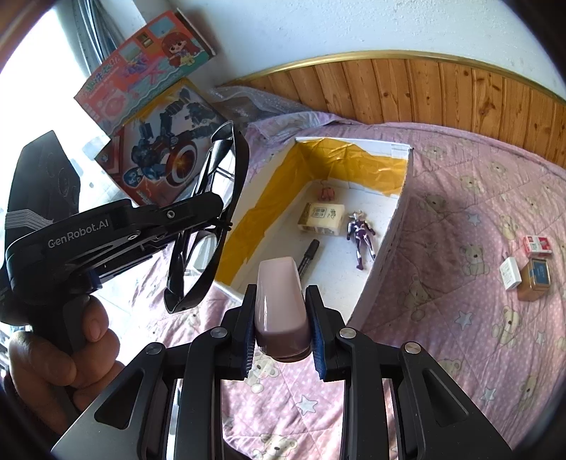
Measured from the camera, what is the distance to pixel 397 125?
506mm

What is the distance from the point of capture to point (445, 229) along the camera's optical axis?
0.953 feet

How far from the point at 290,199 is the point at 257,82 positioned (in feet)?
1.774

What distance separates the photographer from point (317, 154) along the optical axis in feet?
1.319

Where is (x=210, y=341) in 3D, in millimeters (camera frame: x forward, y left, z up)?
(70, 26, -39)

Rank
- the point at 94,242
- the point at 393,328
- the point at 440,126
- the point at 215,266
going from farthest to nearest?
the point at 440,126
the point at 393,328
the point at 215,266
the point at 94,242

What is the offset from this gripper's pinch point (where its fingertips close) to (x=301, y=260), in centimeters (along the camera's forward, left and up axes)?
(23.7, -3.5, -0.7)

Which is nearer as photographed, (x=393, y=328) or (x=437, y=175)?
(x=393, y=328)

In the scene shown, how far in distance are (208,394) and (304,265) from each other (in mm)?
304

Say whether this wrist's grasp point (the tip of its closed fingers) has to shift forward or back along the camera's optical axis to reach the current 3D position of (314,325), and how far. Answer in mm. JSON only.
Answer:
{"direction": "back", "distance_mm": 45}

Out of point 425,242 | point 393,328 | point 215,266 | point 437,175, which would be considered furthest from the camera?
point 437,175

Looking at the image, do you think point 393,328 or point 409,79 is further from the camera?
point 409,79

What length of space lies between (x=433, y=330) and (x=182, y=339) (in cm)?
41.3

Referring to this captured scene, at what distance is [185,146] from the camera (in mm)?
661

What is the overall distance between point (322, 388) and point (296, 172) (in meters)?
0.384

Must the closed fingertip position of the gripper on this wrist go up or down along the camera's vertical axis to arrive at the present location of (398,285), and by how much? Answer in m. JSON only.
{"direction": "down", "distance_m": 0.036}

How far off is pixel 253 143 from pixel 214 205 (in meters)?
0.613

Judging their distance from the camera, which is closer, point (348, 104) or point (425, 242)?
point (425, 242)

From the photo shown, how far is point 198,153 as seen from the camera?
69.2 centimetres

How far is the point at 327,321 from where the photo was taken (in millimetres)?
84

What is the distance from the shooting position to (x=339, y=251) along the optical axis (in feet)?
1.148

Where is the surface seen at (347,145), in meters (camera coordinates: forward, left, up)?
(0.342, -0.117, 0.154)

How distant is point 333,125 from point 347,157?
1.069ft

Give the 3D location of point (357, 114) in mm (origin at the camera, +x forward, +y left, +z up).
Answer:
(574, -239, 372)

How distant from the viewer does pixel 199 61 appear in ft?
1.885

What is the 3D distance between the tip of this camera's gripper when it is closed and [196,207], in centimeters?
7.7

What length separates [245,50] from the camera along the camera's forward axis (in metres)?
0.553
